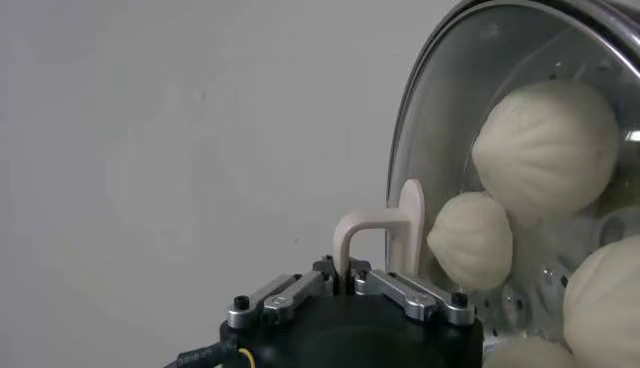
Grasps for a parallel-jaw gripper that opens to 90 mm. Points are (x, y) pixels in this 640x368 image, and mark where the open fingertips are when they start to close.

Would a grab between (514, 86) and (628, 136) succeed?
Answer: No

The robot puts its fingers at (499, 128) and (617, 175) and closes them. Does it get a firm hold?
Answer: Yes

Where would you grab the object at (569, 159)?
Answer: [[542, 228], [544, 70]]

